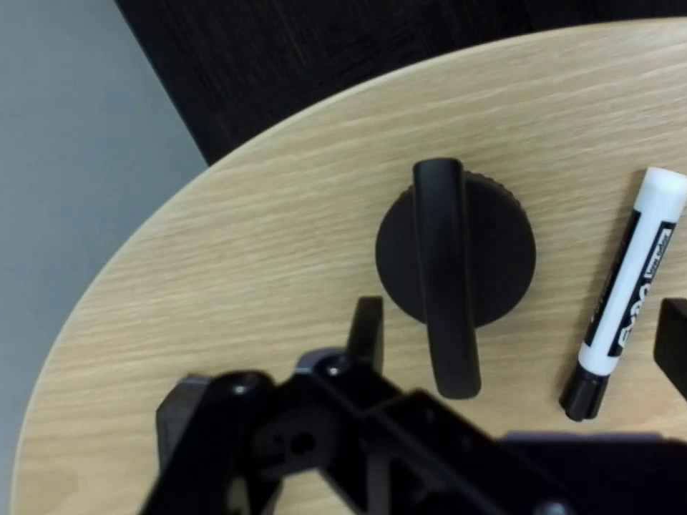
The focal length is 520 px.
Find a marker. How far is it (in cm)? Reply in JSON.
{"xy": [665, 190], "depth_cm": 20.7}
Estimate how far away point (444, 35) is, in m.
0.902
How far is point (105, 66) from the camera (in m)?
0.772
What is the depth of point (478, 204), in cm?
19.2
